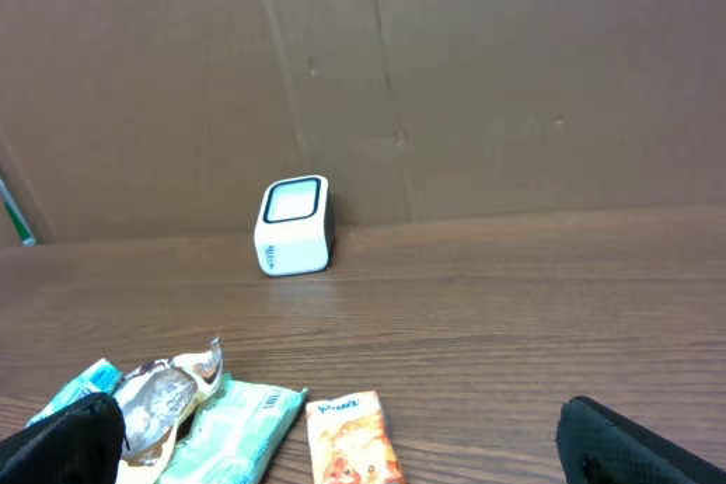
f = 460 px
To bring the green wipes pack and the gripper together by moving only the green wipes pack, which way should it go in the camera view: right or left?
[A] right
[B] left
A
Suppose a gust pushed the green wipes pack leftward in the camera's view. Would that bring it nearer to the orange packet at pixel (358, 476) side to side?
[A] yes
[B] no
B
